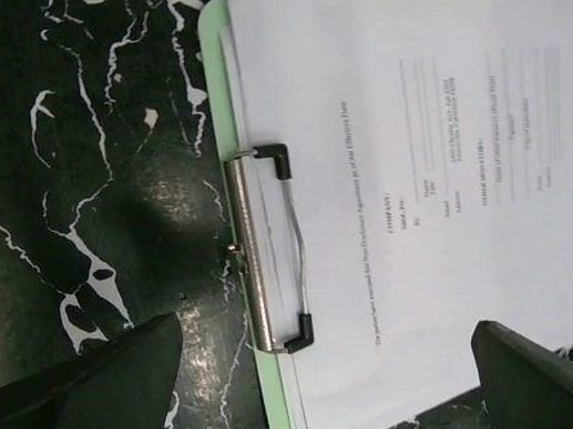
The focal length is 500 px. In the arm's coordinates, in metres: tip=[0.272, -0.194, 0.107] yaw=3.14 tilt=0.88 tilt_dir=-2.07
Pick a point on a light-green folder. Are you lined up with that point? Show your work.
Light-green folder: pixel (215, 19)
Going straight down, the gripper lands at: (231, 285)
Gap right in the picture ≈ -0.007 m
Gap up in the picture ≈ 0.112 m
Picture right, in the arm's axes = (cos(yaw), sin(yaw)) = (cos(3.14), sin(3.14)) = (-1.000, 0.002)
Picture up, in the arm's axes = (-sin(yaw), cos(yaw)) = (-0.002, -1.000)
Move = gap right × picture right + gap up × picture up = -0.007 × (-1.000, 0.002) + 0.112 × (-0.002, -1.000) = (0.007, -0.112) m
Goal = tip + move = (0.272, -0.194) + (0.007, -0.112) = (0.279, -0.306) m
Length of the move = √(0.007² + (-0.112)²) = 0.112 m
Lined up (within 0.02 m)? 0.112 ≥ 0.02, so no
